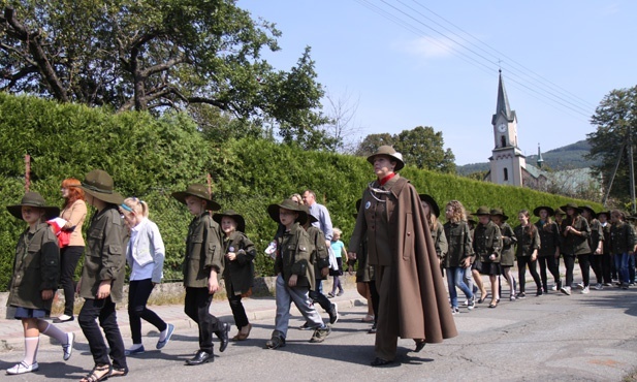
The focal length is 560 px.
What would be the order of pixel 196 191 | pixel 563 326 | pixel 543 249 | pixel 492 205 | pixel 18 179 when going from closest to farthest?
pixel 196 191 → pixel 563 326 → pixel 18 179 → pixel 543 249 → pixel 492 205

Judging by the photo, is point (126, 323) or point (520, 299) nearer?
point (126, 323)

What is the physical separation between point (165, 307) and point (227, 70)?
1147cm

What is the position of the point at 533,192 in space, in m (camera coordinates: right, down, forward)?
(10.70, 0.08, 27.67)

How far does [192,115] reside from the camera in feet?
76.8

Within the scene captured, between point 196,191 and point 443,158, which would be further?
point 443,158

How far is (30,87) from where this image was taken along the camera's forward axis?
21047 millimetres

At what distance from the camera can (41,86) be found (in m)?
21.0

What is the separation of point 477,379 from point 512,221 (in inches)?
847

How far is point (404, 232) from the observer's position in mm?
5727

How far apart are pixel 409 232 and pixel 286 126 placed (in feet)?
52.9

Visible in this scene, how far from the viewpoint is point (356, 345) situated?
22.3ft

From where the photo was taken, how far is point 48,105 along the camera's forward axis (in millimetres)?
9539

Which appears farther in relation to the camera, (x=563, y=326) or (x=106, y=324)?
(x=563, y=326)

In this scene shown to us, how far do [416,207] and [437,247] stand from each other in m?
3.45

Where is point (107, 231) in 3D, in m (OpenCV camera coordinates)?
(-2.01, 0.39, 5.30)

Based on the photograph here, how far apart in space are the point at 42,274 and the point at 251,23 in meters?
17.6

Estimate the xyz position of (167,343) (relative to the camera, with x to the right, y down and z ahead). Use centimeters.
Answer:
(-199, 201, 734)

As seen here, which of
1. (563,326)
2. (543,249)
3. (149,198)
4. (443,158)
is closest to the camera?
(563,326)

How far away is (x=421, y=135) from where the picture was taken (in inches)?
2675

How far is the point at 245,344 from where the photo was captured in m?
7.09

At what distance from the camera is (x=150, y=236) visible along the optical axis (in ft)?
21.6

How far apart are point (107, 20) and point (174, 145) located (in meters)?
10.2
